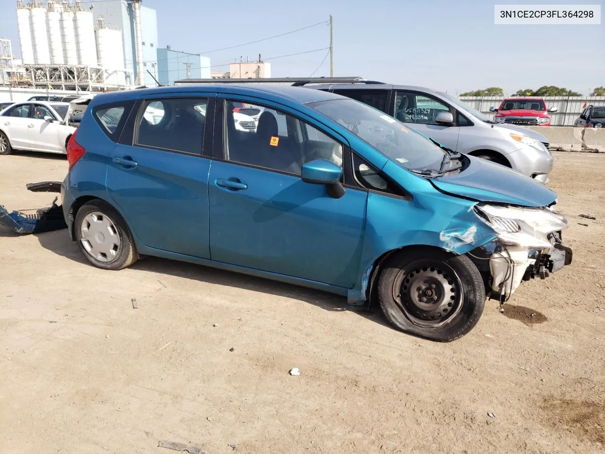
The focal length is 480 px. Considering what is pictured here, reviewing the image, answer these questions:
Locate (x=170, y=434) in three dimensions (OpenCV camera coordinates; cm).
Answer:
(-74, 116, 271)

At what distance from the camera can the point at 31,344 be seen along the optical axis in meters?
3.59

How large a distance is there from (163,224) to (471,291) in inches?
108

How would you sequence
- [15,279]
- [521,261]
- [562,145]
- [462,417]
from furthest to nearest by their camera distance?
[562,145]
[15,279]
[521,261]
[462,417]

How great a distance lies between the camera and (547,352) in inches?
141

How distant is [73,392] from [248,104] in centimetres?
258

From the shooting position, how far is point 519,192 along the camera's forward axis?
3709 mm

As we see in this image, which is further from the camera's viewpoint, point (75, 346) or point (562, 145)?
point (562, 145)

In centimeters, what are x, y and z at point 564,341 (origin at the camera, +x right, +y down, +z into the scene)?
(202, 88, 372)

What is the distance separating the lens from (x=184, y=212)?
436cm

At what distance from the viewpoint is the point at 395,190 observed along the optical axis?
3637mm

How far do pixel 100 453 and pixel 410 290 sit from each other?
2.33 meters

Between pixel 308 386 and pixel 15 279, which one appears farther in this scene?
pixel 15 279

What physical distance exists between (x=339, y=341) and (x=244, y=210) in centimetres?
133

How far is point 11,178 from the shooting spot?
10234mm

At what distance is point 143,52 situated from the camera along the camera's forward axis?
216 ft

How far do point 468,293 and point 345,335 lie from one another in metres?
0.97

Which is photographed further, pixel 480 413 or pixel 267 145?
pixel 267 145

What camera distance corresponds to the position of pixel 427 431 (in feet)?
8.98

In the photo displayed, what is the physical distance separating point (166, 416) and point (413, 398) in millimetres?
1509

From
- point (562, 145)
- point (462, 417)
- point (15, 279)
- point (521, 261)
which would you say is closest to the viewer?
point (462, 417)

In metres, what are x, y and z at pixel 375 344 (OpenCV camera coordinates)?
(0.54, 0.88, 3.62)

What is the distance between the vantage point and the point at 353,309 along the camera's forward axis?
4.18 metres
